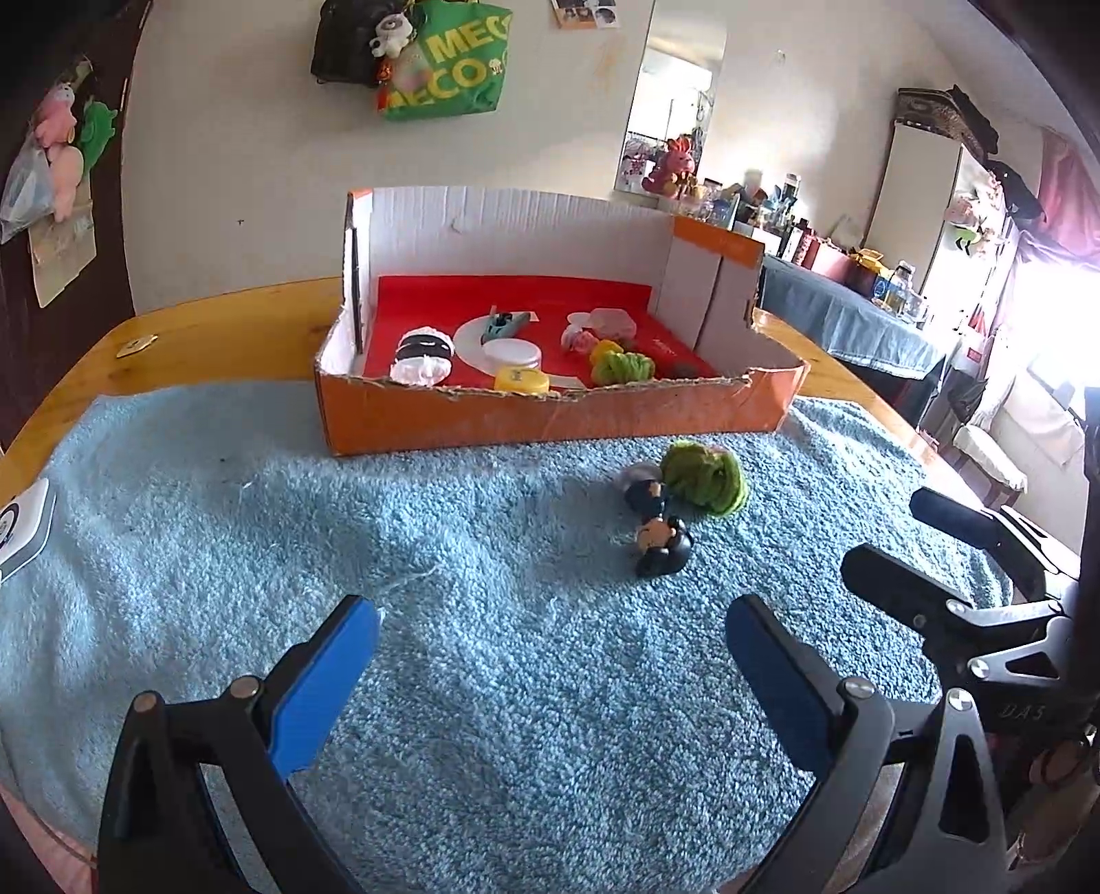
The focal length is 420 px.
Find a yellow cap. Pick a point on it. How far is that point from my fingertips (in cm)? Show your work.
Where the fingertips would meet: at (551, 587), depth ~ 13.1 cm
Yellow cap: at (521, 379), depth ~ 22.1 cm
Ahead = object depth - fingertip depth = 22.1 - 13.1 = 9.0 cm
Right of the fingertips ~ -1.6 cm
Down from the fingertips ~ -8.7 cm
Straight-line distance = sqrt(ahead**2 + right**2 + down**2) = sqrt(9.0**2 + (-1.6)**2 + (-8.7)**2) = 12.6 cm
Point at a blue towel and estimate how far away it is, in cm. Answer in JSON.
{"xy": [551, 721], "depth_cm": 11.6}
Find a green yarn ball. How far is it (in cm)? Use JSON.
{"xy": [705, 476], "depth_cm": 17.8}
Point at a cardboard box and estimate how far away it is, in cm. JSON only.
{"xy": [700, 271], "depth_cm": 31.9}
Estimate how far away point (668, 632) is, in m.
0.145
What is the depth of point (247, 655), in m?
0.108
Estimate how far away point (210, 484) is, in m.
0.157
